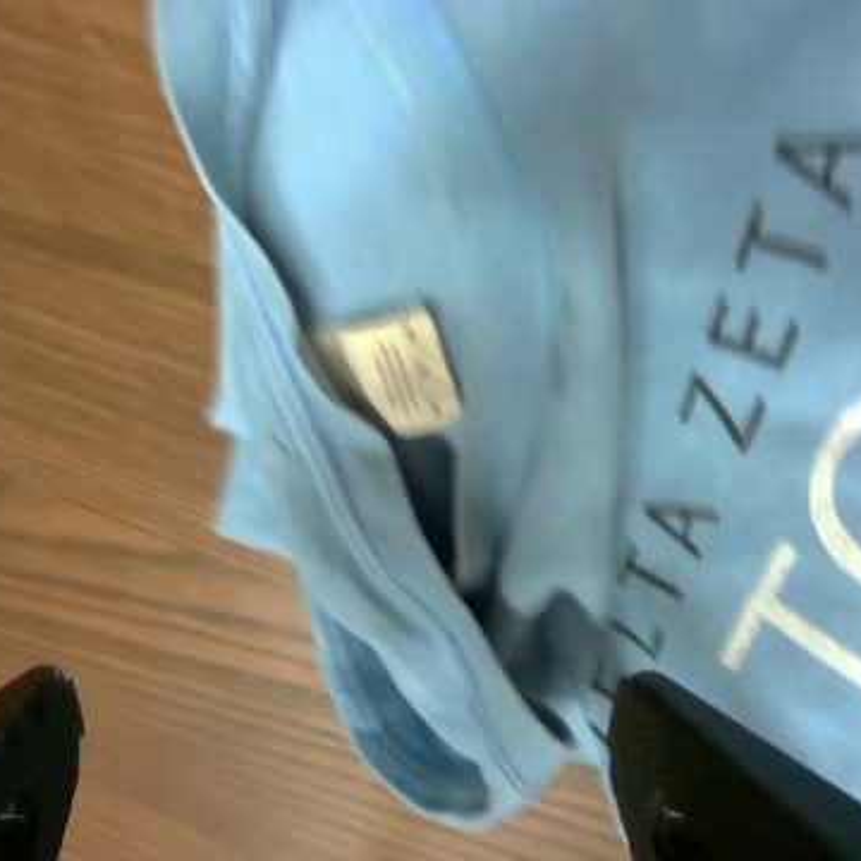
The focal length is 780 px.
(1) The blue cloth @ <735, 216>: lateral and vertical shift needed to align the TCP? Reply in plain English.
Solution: 6.9cm to the right and 4.8cm up, roughly.
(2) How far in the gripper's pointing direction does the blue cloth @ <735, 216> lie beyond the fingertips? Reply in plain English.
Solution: It's 6.8cm.
